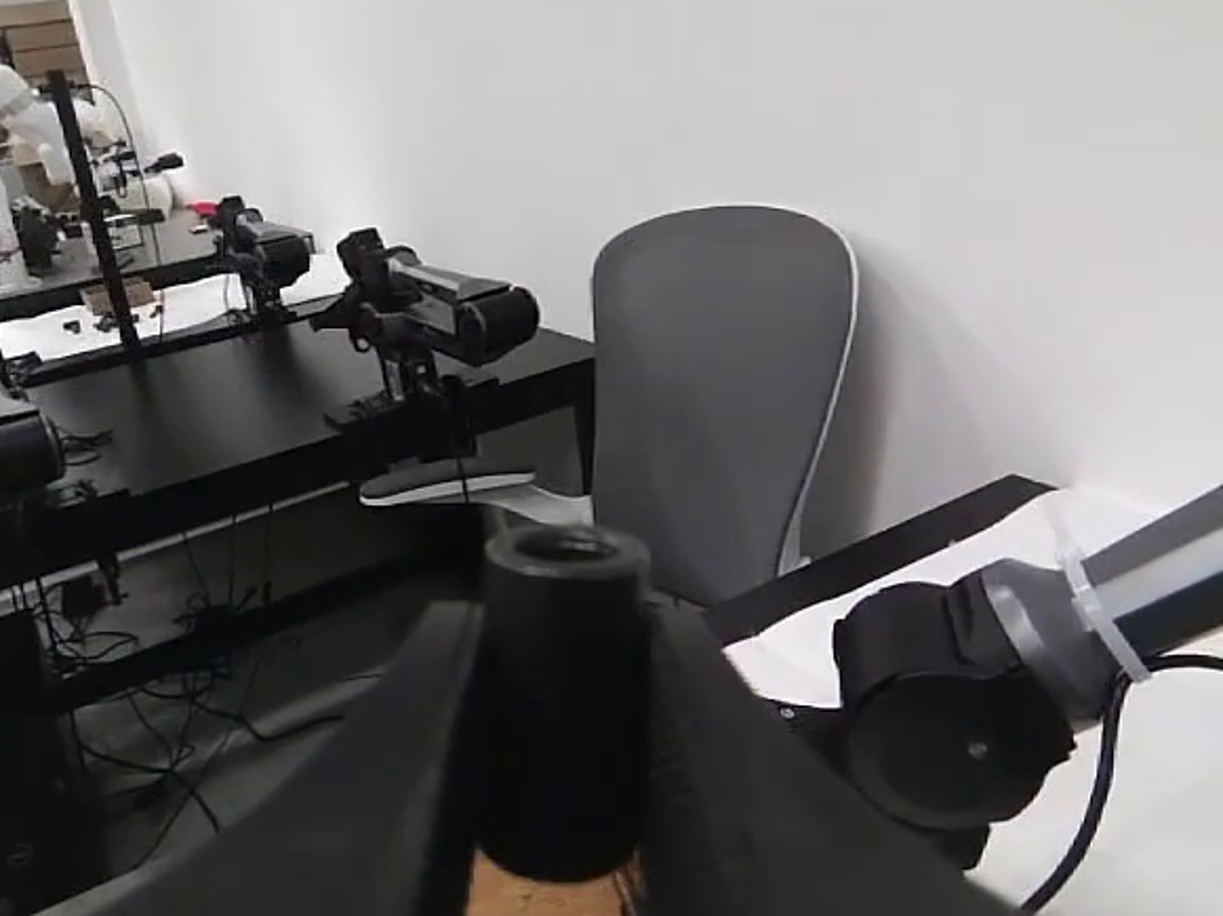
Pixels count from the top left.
[request] How far does the camera sit from the dark cylinder at <565, 626>? (in metres) Just the number.
[reply] 0.101
[request] Looking at the picture, what's the actual width of the dark cylinder at <565, 626>? (in metres) Just the number.
[reply] 0.016
[request] What's your best estimate of how long the dark cylinder at <565, 626> is? (in metres) Just the number.
[reply] 0.035
